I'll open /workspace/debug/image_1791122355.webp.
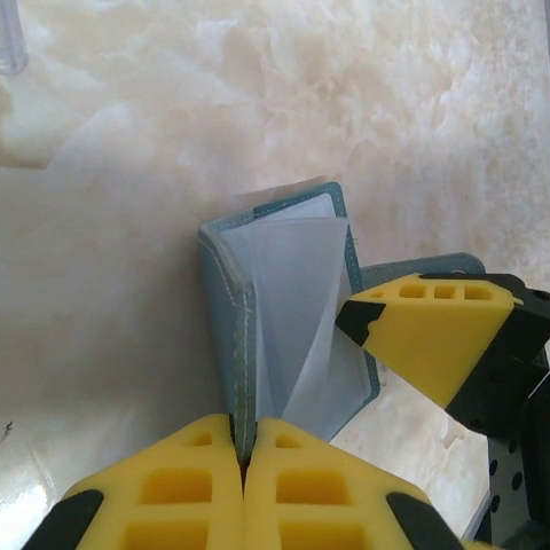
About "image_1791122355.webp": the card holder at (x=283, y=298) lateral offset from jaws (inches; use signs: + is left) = -0.6
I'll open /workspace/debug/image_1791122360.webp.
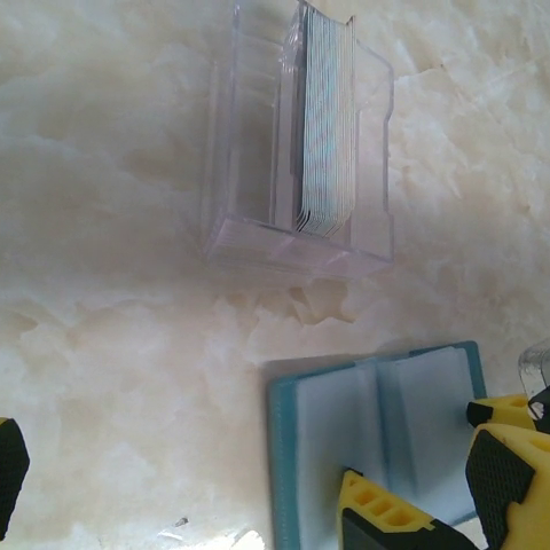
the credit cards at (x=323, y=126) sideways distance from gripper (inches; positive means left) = -1.2
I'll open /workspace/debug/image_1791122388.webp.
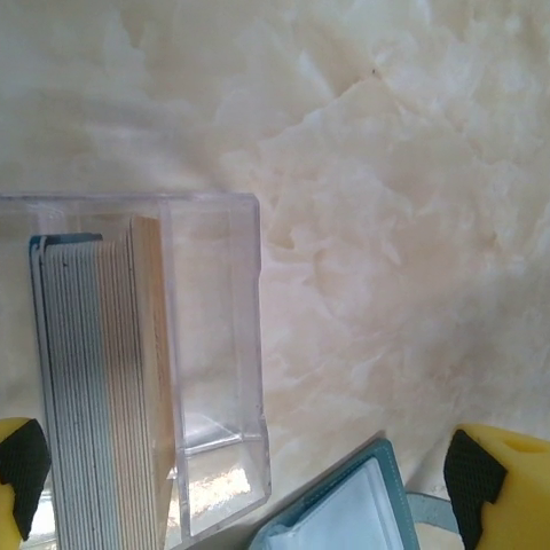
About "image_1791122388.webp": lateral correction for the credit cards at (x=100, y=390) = left
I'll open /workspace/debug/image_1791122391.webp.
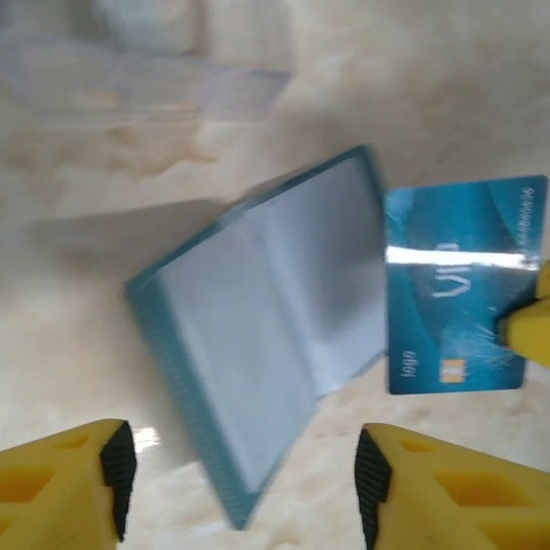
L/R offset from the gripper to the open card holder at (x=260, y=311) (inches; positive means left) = -0.3
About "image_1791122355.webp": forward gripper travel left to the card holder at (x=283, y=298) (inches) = 3.0
